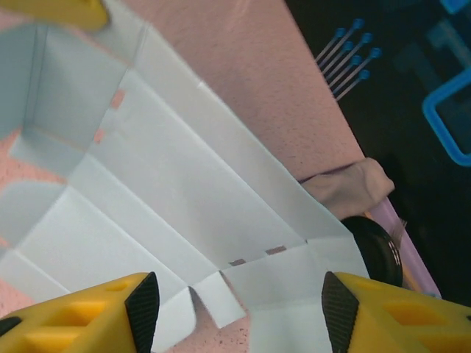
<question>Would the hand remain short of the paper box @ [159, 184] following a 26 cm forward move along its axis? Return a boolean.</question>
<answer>false</answer>
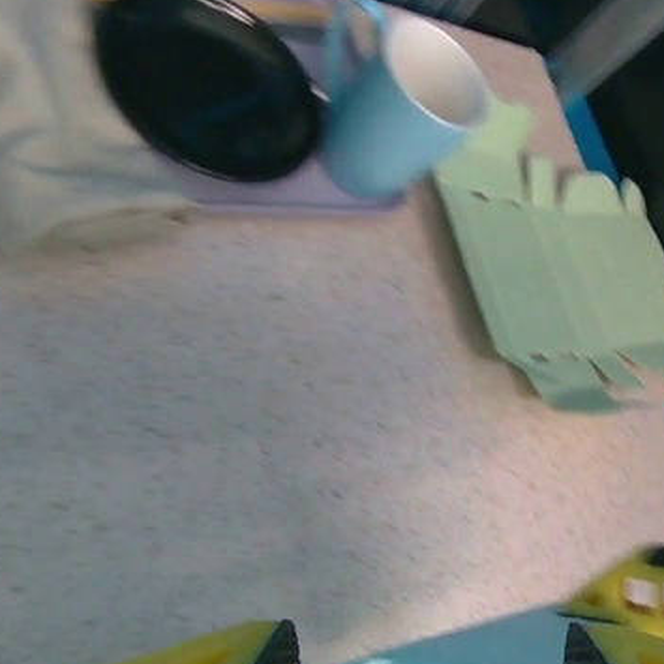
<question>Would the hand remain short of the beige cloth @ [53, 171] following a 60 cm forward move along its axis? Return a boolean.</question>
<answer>false</answer>
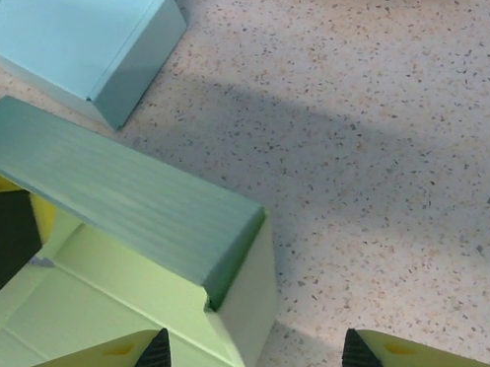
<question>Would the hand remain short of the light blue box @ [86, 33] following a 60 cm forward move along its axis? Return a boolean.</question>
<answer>false</answer>
